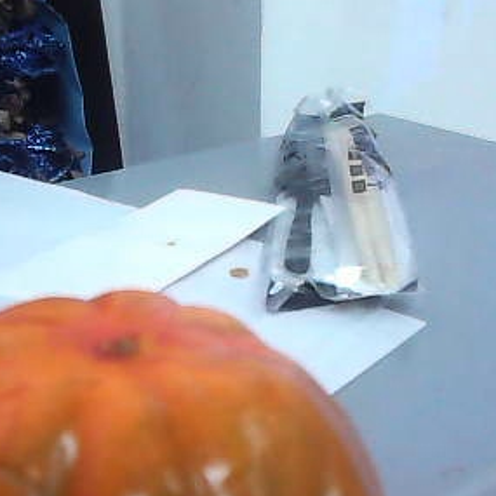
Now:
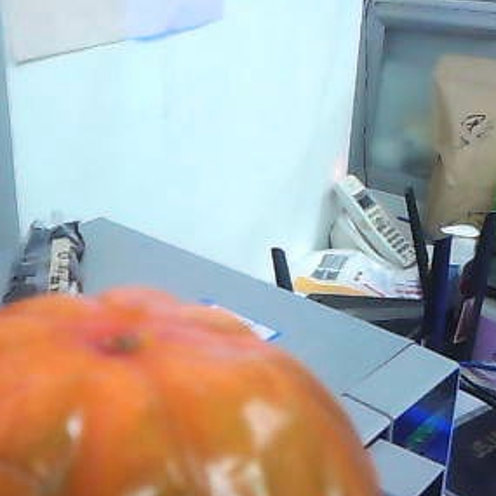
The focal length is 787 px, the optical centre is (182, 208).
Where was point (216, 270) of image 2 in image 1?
out of view
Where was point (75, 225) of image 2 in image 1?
[360, 107]
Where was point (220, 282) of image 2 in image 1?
out of view
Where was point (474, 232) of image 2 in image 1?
out of view
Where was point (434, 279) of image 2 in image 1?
out of view
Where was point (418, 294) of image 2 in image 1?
out of view
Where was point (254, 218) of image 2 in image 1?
out of view
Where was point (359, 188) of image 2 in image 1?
out of view
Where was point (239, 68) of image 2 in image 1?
out of view
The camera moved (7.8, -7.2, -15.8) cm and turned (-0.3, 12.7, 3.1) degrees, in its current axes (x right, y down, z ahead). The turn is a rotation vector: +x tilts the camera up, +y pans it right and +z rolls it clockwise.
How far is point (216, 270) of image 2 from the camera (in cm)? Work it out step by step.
Same point in image 1: out of view, so can't triangulate
Depth by eye ~ 56.5 cm
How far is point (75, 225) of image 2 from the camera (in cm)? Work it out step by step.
Same point in image 1: (360, 107)
Lens distortion: small
Corrected for the turn = (360, 107) rotated by (0.3, -12.7, -3.1) degrees = (177, 101)
Shift in y = 101 - 225 = -124 px
Pixels from centre = 101 - 208 = -107 px
Depth = (focal length * move down - pixels from centre * move ahead) / shift = (787 * (-7.2) - (-107) * (-15.8)) / (-124) = (-5666.4 - 1690.6) / (-124) = -7357 / (-124) = 59.3 cm
